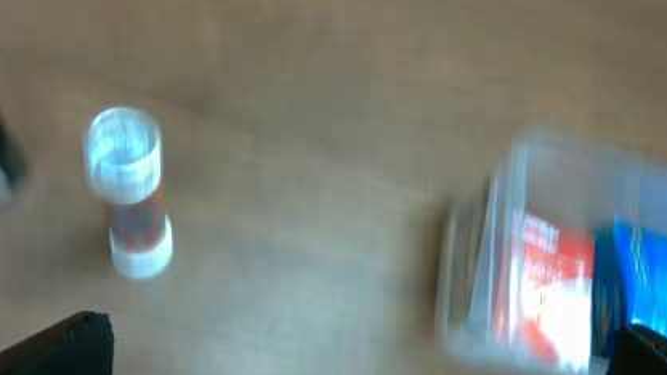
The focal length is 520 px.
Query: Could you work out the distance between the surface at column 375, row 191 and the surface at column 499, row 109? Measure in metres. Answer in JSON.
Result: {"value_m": 0.140}
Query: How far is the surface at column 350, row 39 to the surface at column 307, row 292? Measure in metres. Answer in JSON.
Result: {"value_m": 0.203}
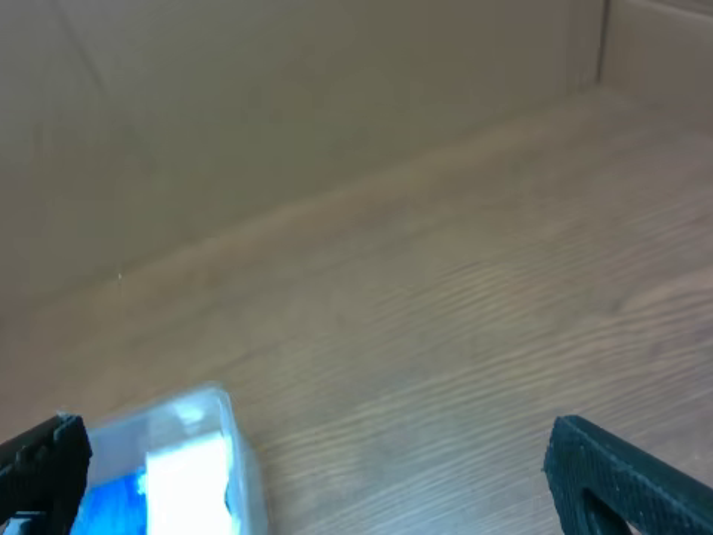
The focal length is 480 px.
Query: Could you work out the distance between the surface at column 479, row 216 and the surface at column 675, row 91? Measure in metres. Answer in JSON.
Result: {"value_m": 0.298}
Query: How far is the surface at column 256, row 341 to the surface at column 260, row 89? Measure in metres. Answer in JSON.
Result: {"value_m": 0.322}
